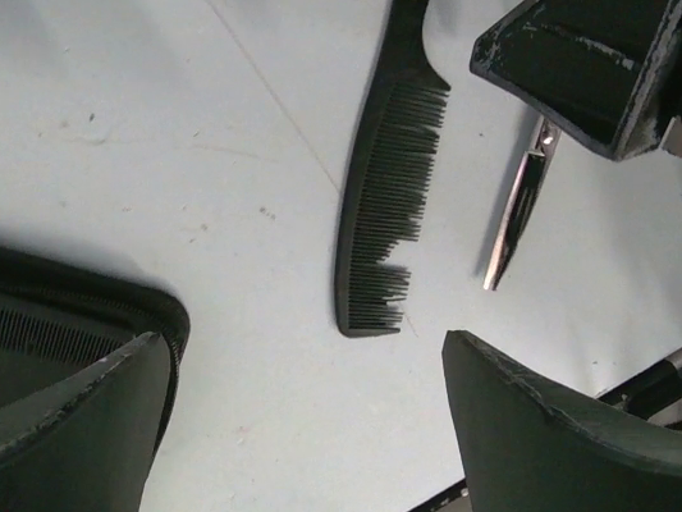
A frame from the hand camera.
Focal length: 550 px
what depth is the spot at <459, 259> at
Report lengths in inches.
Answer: Looks like 10.0 in.
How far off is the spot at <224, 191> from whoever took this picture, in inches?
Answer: Its depth is about 8.7 in.
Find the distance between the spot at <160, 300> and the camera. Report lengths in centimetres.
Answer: Roughly 22.3 cm from the viewpoint.
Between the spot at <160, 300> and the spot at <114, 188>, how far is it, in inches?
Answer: Close to 1.9 in.
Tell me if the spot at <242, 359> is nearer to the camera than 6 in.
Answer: no
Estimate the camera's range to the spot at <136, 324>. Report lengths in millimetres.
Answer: It's about 220 mm away.
